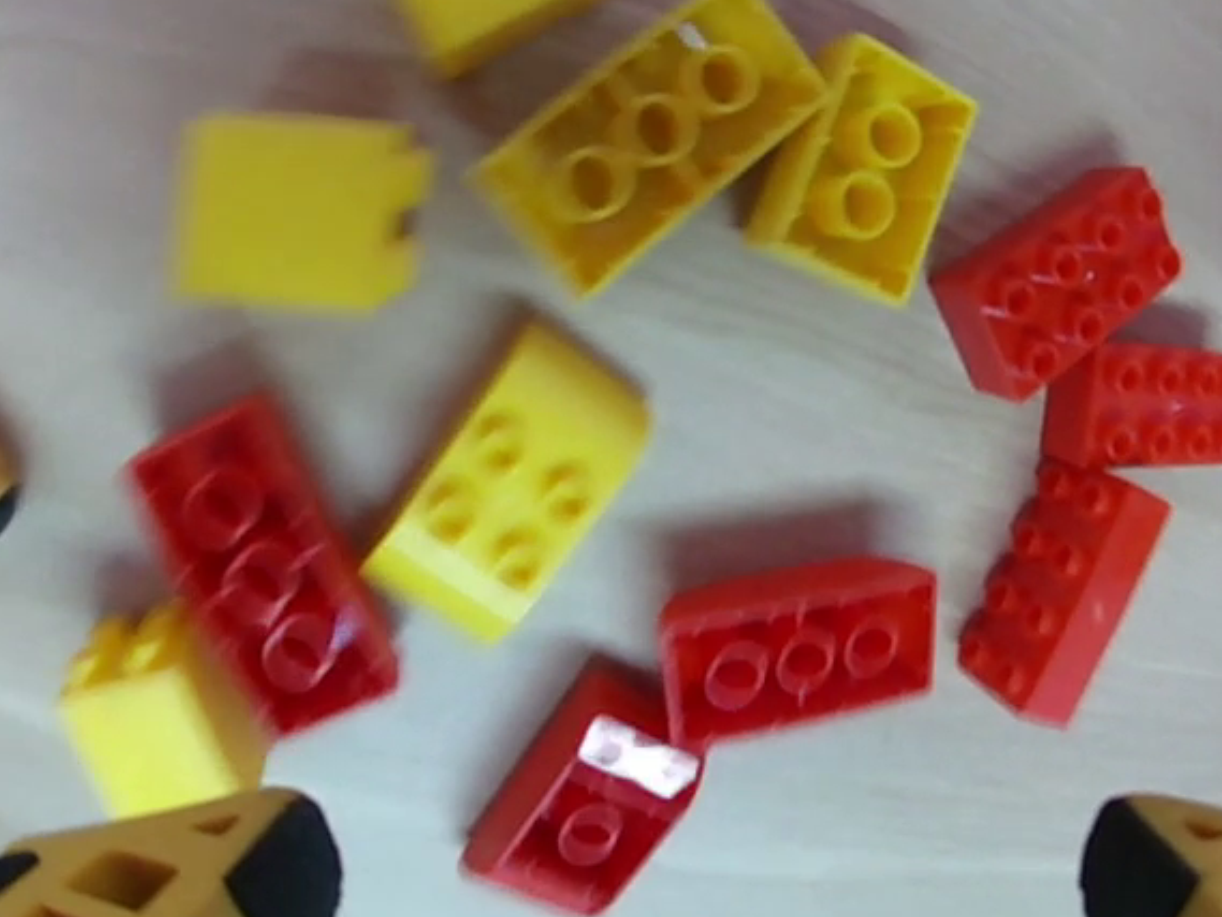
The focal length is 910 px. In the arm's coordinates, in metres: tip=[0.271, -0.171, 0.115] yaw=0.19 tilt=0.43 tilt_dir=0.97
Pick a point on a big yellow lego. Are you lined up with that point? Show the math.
Big yellow lego: at (548, 443)
Where the gripper would land: (568, 580)
Offset right in the image ≈ -0.003 m
Offset up in the image ≈ 0.027 m
Image right, in the arm's axes = (cos(yaw), sin(yaw)) = (cos(0.19), sin(0.19)) = (0.982, 0.189)
Image up, in the arm's axes = (-sin(yaw), cos(yaw)) = (-0.189, 0.982)
Move = offset right * image right + offset up * image up = -0.003 * (0.982, 0.189) + 0.027 * (-0.189, 0.982) = (-0.008, 0.026) m
New position = tip + move = (0.271, -0.171) + (-0.008, 0.026) = (0.263, -0.145) m
Length of the move = sqrt((-0.008)^2 + 0.026^2) = 0.027 m
Lined up (within 0.02 m)? 0.027 >= 0.02, so no
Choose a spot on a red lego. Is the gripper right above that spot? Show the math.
Red lego: at (1074, 269)
Where the gripper would land: (568, 580)
Offset right in the image ≈ 0.115 m
Offset up in the image ≈ 0.061 m
Image right, in the arm's axes = (cos(yaw), sin(yaw)) = (cos(0.19), sin(0.19)) = (0.982, 0.189)
Image up, in the arm's axes = (-sin(yaw), cos(yaw)) = (-0.189, 0.982)
Move = offset right * image right + offset up * image up = 0.115 * (0.982, 0.189) + 0.061 * (-0.189, 0.982) = (0.101, 0.082) m
New position = tip + move = (0.271, -0.171) + (0.101, 0.082) = (0.372, -0.089) m
Length of the move = sqrt(0.101^2 + 0.082^2) = 0.130 m
Lined up (within 0.02 m)? 0.130 >= 0.02, so no
